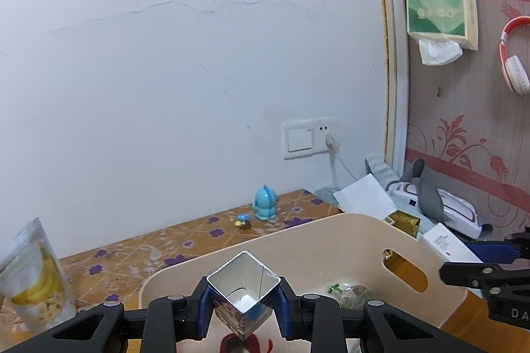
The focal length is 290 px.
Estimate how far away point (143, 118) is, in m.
0.51
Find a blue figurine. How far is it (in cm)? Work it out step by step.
Position in the image: (265, 200)
Opposite edges: (263, 220), (266, 185)
Size in pixels = √((266 - 263)² + (220 - 185)²) = 35 px
True size ≈ 7.3 cm
Distance = focal length × true size / size in pixels = 290 × 7.3 / 35 = 60.5 cm
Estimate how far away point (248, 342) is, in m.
0.28
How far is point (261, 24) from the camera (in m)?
0.53
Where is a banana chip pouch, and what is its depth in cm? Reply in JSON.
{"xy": [29, 278], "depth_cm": 31.5}
